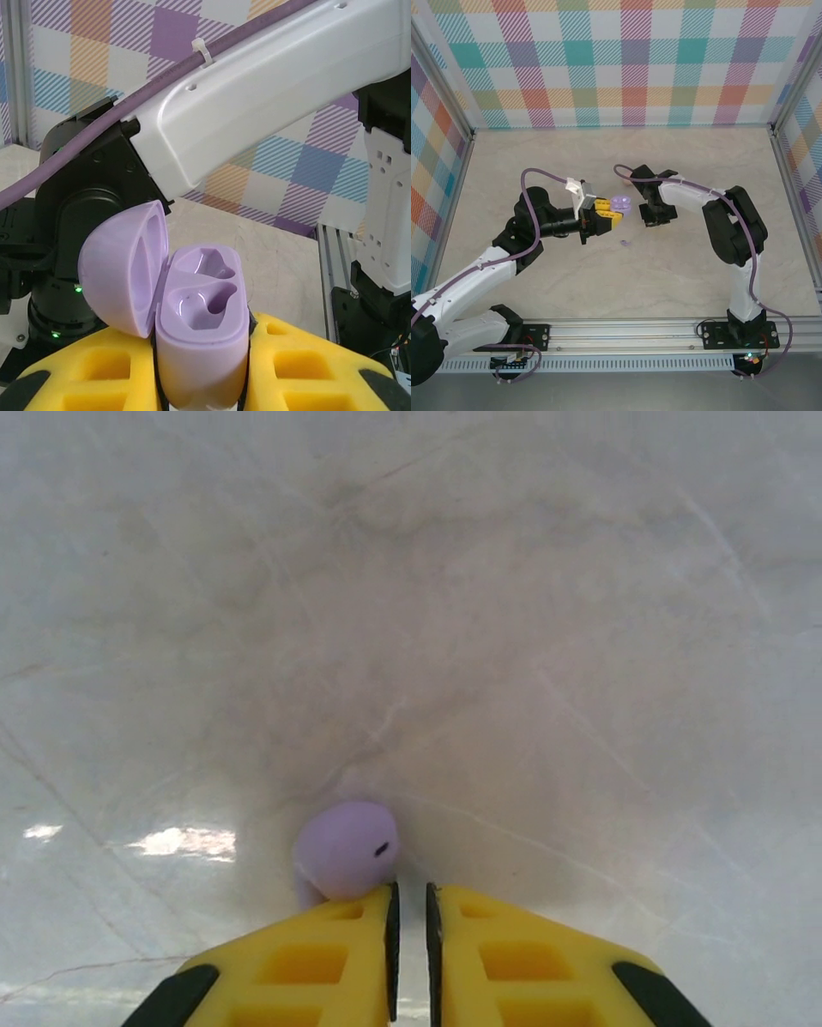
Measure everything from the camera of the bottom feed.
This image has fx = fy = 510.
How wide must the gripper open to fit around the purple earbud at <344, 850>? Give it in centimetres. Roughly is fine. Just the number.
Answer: 2
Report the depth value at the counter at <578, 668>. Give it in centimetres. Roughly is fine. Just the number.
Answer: 8
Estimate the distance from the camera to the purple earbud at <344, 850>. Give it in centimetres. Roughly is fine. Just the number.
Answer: 8
